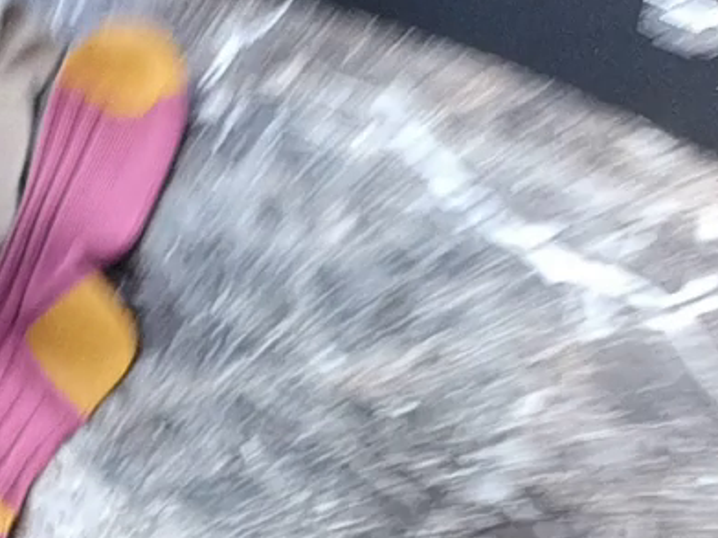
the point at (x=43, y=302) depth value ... 23 cm.
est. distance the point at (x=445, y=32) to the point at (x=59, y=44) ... 22 cm.
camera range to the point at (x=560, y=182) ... 24 cm.
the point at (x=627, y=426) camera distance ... 19 cm.
